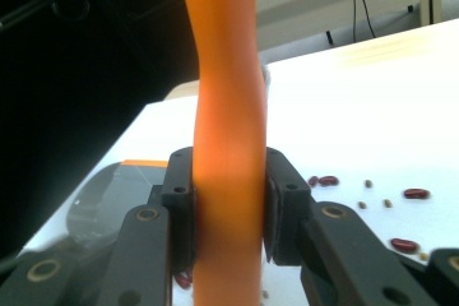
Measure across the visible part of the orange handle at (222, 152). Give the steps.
Real size ≈ 2.2 cm
Endpoints: (193, 153), (266, 151)
Size in pixels = √((266 − 193)² + (153 − 151)²) = 73 px
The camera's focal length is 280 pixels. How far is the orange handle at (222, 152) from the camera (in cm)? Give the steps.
Depth = focal length × real size ÷ size in pixels = 280 × 2.2 ÷ 73 = 8.4 cm
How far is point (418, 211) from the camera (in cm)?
19.1
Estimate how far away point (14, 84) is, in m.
1.01
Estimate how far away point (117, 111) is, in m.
1.29
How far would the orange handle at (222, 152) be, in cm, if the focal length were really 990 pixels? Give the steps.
Depth = focal length × real size ÷ size in pixels = 990 × 2.2 ÷ 73 = 29.8 cm
